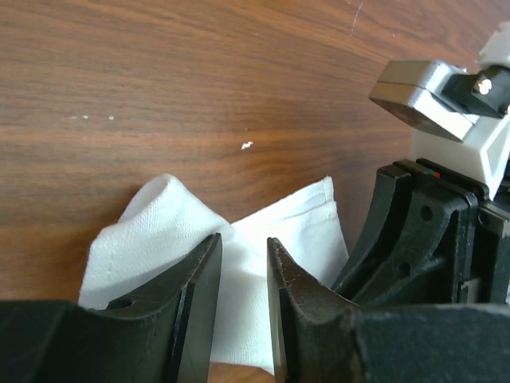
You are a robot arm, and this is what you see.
Check: the thin creased white cloth napkin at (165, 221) lies to the left of the end effector?
(A) No
(B) Yes
B
